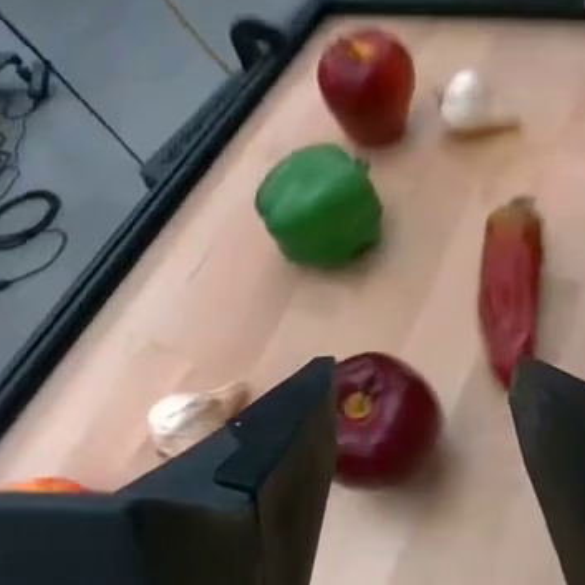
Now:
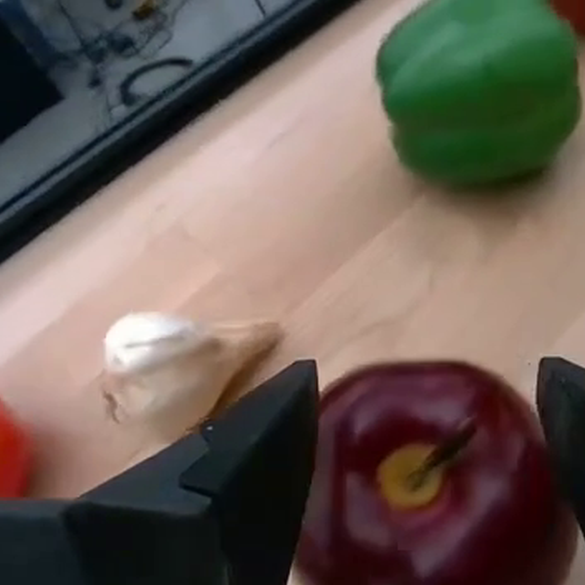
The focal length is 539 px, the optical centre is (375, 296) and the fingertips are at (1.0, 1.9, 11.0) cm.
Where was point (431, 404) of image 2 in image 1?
[355, 375]
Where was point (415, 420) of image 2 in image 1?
[351, 383]
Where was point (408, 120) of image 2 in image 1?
[286, 236]
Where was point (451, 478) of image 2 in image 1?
[374, 401]
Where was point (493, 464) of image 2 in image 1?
[392, 392]
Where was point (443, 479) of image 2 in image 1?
[371, 403]
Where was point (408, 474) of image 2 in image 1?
[357, 406]
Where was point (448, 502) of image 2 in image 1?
[376, 413]
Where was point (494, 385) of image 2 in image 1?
[385, 358]
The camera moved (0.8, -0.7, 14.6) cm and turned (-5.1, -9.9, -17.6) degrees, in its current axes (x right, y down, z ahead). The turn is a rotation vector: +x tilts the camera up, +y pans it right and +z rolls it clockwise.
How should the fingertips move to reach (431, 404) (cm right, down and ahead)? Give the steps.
In image 1: (355, 375)
Lens distortion: small
With the camera's turn undone = (355, 375) rotated by (5.1, 9.9, 17.6) degrees = (431, 332)
Disparity in y = 332 - 404 = -72 px
Pixels from centre = 332 - 296 = 36 px
Depth = (focal length * move down - pixels from centre * move ahead) / disparity = (539 * (-0.7) - 36 * 14.6) / (-72) = (-377.3 - 525.6) / (-72) = -902.9 / (-72) = 12.5 cm
Right of the camera = (x - centre x) * depth / focal length = (431 - 375) * 12.5 / 539 = 1.3 cm
Down from the camera = (y - centre y) * depth / focal length = (404 - 296) * 12.5 / 539 = 2.5 cm
From the fingertips = (right, down, depth) - fingertips = (1.3, 2.5, 12.5) - (1.0, 1.9, 11.0) = (0.3, 0.6, 1.5) cm
Is that point where the fingertips would close? maybe
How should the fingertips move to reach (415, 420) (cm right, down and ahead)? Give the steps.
In image 1: (351, 383)
Lens distortion: small
With the camera's turn undone = (351, 383) rotated by (5.1, 9.9, 17.6) degrees = (425, 338)
Disparity in y = 338 - 420 = -82 px
Pixels from centre = 338 - 296 = 42 px
Depth = (focal length * move down - pixels from centre * move ahead) / disparity = (539 * (-0.7) - 42 * 14.6) / (-82) = (-377.3 - 613.2) / (-82) = -990.5 / (-82) = 12.1 cm
Right of the camera = (x - centre x) * depth / focal length = (415 - 375) * 12.1 / 539 = 0.9 cm
Down from the camera = (y - centre y) * depth / focal length = (420 - 296) * 12.1 / 539 = 2.8 cm
From the fingertips = (right, down, depth) - fingertips = (0.9, 2.8, 12.1) - (1.0, 1.9, 11.0) = (-0.1, 0.9, 1.1) cm
Is that point where the fingertips would close? maybe
